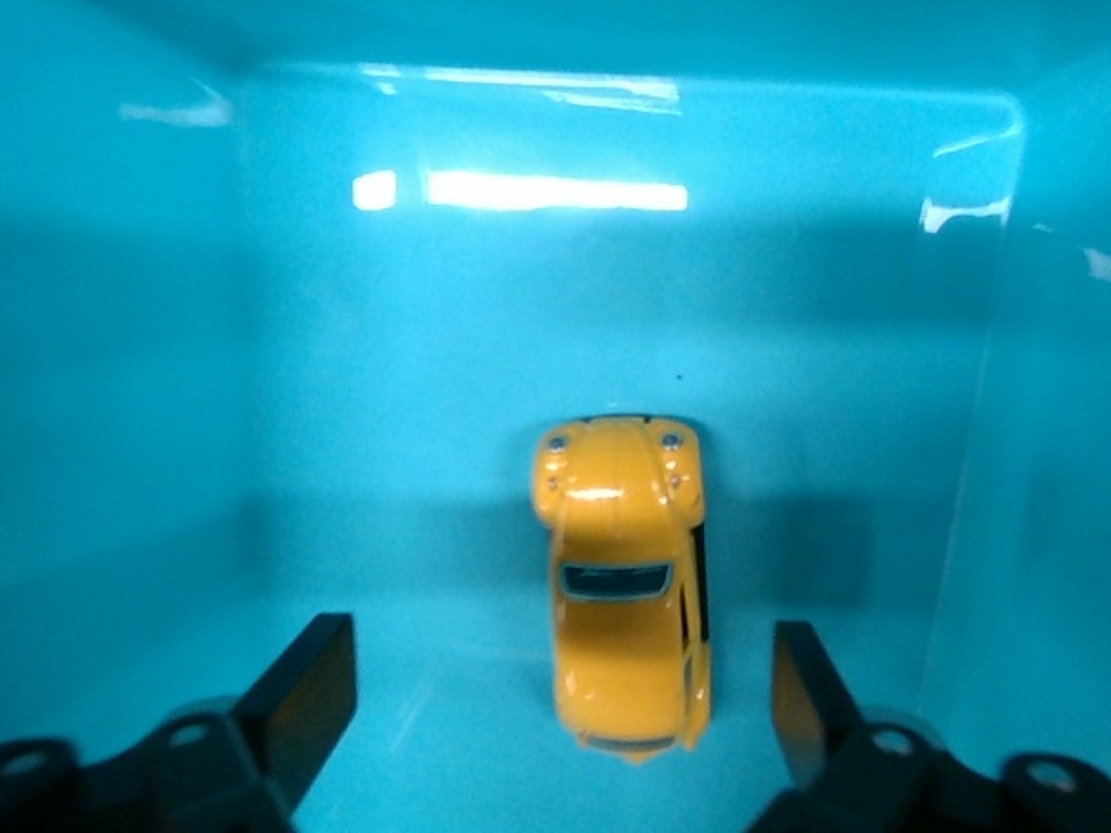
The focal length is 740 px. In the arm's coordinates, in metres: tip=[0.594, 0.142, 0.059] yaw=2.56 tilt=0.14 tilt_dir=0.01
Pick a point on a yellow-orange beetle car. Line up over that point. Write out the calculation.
Yellow-orange beetle car: pixel (619, 506)
Spot straight below the gripper: (585, 606)
Gap right in the image ≈ 0.010 m
Gap up in the image ≈ 0.027 m
Image right, in the arm's axes = (cos(yaw), sin(yaw)) = (cos(2.56), sin(2.56)) = (-0.836, 0.549)
Image up, in the arm's axes = (-sin(yaw), cos(yaw)) = (-0.549, -0.836)
Move = gap right × image right + gap up × image up = 0.010 × (-0.836, 0.549) + 0.027 × (-0.549, -0.836) = (-0.023, -0.017) m
Goal = tip + move = (0.594, 0.142) + (-0.023, -0.017) = (0.571, 0.125) m
Length of the move = √((-0.023)² + (-0.017)²) = 0.029 m
Lined up before moving (within 0.02 m)? 0.029 ≥ 0.02, so no
